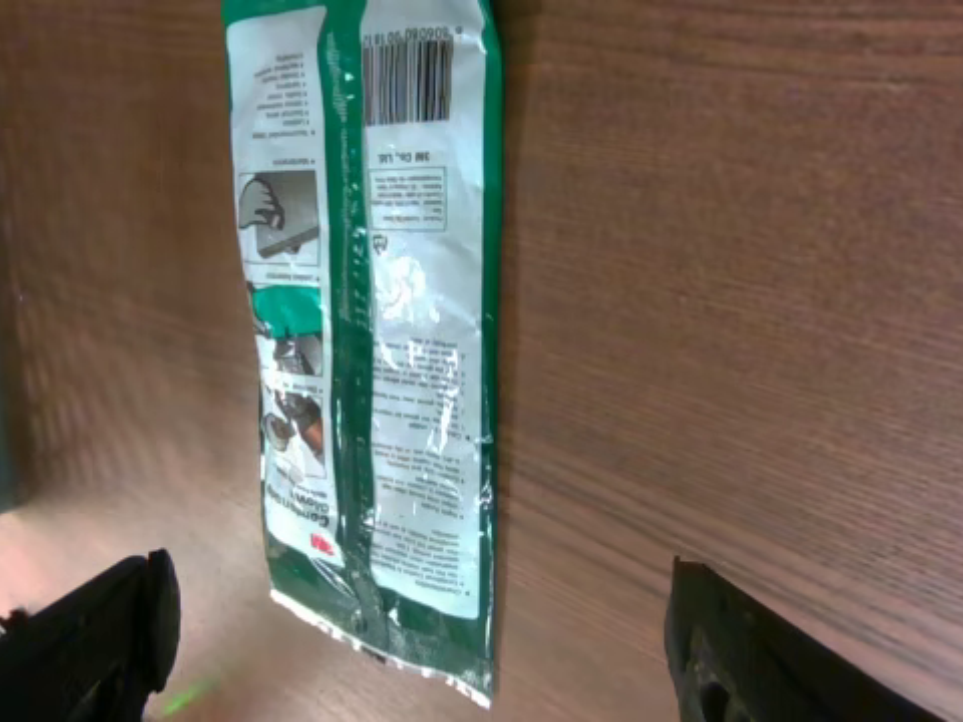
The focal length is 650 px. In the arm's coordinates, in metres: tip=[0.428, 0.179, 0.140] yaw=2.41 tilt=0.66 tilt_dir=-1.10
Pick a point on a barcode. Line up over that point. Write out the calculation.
Barcode: at (406, 67)
Where the gripper would land: (674, 393)
Error right in the picture ≈ -0.097 m
Error up in the picture ≈ 0.108 m
Picture right, in the arm's axes = (cos(yaw), sin(yaw)) = (cos(2.41), sin(2.41)) = (-0.744, 0.668)
Picture up, in the arm's axes = (-sin(yaw), cos(yaw)) = (-0.668, -0.744)
Move = error right × picture right + error up × picture up = -0.097 × (-0.744, 0.668) + 0.108 × (-0.668, -0.744) = (0.000, -0.145) m
Target = tip + move = (0.428, 0.179) + (0.000, -0.145) = (0.428, 0.034) m
Length of the move = √(0.000² + (-0.145)²) = 0.145 m
Lined up to begin with (within 0.02 m)? 0.145 ≥ 0.02, so no
